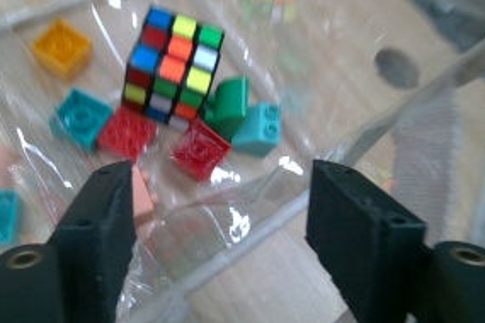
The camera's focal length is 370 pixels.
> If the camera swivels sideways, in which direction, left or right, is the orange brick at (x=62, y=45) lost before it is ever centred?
Right
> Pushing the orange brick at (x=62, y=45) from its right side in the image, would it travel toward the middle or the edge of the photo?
The edge
